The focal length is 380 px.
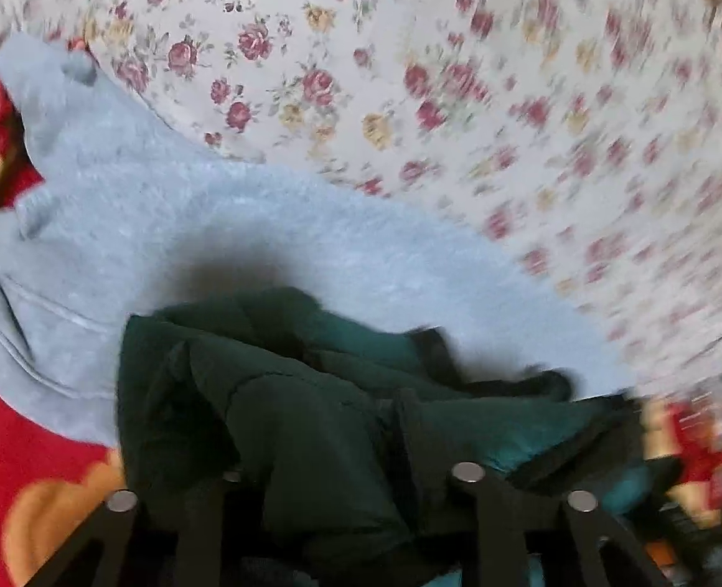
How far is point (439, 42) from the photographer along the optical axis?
0.26 metres

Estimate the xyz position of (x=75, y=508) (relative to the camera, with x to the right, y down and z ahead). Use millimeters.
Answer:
(-149, 111, 134)

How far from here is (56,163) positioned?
18.6cm

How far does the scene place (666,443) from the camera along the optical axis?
1.573 ft

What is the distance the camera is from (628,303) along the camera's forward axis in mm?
413

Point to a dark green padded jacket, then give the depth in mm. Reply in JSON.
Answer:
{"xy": [303, 413], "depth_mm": 87}

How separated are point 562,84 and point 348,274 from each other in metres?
0.26

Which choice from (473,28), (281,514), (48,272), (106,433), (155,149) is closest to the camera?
(281,514)

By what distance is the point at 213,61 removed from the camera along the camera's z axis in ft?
0.78

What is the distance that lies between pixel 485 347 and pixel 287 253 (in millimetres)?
191

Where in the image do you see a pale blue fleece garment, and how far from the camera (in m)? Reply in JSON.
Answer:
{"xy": [203, 226], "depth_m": 0.228}

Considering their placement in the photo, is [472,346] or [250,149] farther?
[472,346]

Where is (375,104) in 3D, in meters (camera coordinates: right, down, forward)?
(0.012, -0.149, 0.276)

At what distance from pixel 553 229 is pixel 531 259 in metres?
0.04

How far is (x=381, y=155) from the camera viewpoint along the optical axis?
0.954 ft

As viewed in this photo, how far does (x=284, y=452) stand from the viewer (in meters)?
0.08

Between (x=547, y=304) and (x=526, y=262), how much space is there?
46mm

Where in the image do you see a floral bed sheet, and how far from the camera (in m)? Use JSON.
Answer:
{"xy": [415, 58], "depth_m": 0.265}

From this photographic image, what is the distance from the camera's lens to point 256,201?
0.812ft
